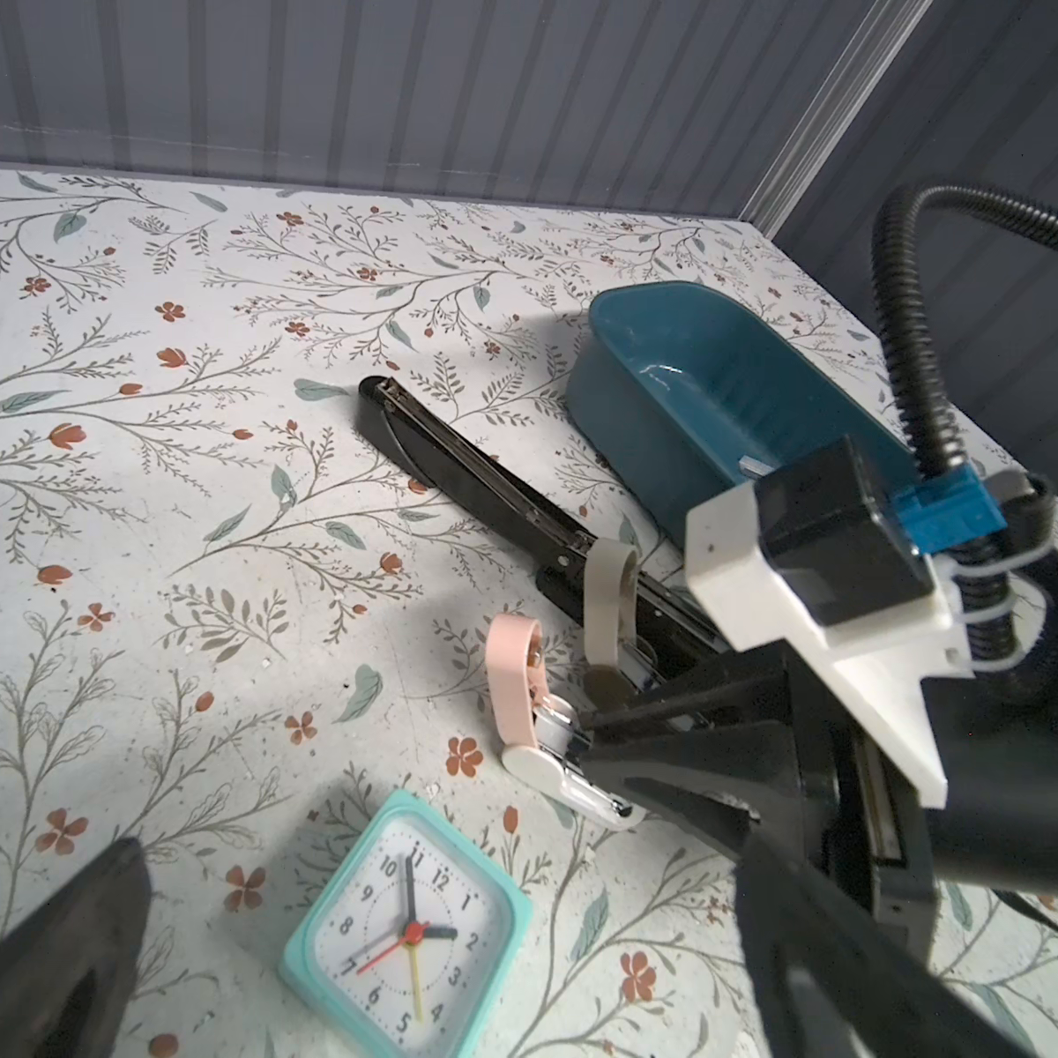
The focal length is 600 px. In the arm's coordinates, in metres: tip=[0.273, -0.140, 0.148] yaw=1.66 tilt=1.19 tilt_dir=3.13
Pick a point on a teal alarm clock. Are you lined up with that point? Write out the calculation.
Teal alarm clock: at (411, 923)
Where the gripper would land, going straight down: (340, 971)
Gap right in the picture ≈ 0.021 m
Gap up in the picture ≈ 0.012 m
Picture right, in the arm's axes = (cos(yaw), sin(yaw)) = (cos(1.66), sin(1.66)) = (-0.089, 0.996)
Picture up, in the arm's axes = (-sin(yaw), cos(yaw)) = (-0.996, -0.089)
Move = gap right × picture right + gap up × picture up = 0.021 × (-0.089, 0.996) + 0.012 × (-0.996, -0.089) = (-0.014, 0.020) m
Goal = tip + move = (0.273, -0.140) + (-0.014, 0.020) = (0.259, -0.120) m
Length of the move = √((-0.014)² + 0.020²) = 0.024 m
Lined up (within 0.02 m)? 0.024 ≥ 0.02, so no
